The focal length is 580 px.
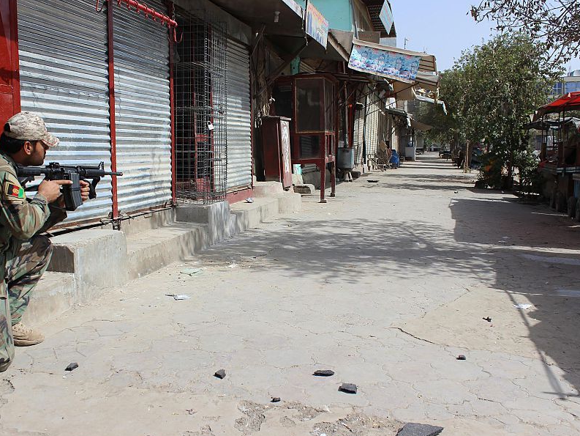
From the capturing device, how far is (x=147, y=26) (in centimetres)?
727

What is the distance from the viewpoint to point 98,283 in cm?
524

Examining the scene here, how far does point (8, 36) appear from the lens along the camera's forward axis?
15.3 feet

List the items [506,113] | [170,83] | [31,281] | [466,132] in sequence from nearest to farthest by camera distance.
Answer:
[31,281] → [170,83] → [506,113] → [466,132]

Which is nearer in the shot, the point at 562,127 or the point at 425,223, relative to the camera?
the point at 425,223

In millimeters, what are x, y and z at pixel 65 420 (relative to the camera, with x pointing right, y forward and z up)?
(-1174, 3007, -1056)

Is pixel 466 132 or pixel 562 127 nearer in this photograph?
pixel 562 127

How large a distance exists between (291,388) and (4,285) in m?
1.89

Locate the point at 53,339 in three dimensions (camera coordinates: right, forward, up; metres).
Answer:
(-1.71, 4.15, -0.88)

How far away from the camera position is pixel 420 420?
304 centimetres

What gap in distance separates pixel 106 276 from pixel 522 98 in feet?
53.8

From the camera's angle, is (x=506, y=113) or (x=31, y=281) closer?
(x=31, y=281)

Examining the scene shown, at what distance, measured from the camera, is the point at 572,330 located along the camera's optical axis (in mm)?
4593

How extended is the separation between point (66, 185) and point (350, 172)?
748 inches

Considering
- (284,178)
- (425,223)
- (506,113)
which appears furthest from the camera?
(506,113)

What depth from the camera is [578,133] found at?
13460 millimetres

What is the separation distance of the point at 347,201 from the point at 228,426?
37.8ft

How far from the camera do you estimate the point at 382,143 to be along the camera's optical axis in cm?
3525

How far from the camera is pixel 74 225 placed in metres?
5.76

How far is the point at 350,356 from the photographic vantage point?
392 centimetres

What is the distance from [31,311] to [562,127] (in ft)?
44.4

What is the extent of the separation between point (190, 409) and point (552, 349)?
258 cm

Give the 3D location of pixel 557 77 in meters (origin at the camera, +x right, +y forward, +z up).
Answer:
(8.60, 19.03, 4.52)
